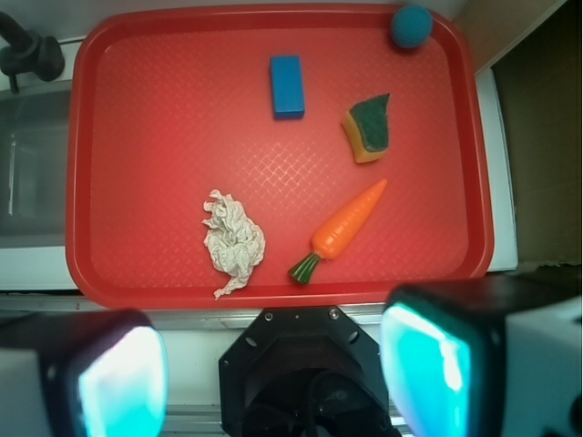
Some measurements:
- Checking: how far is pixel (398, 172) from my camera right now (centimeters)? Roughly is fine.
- Roughly 30 cm.
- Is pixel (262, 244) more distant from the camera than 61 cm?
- Nope.
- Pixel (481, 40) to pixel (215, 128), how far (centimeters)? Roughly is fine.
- Best guess: 29 cm.
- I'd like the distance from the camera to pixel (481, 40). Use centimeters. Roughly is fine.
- I'd say 28 cm.
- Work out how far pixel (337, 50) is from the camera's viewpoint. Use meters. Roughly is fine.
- Its depth is about 0.32 m.
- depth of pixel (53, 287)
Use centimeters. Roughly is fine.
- It's roughly 30 cm from the lens.
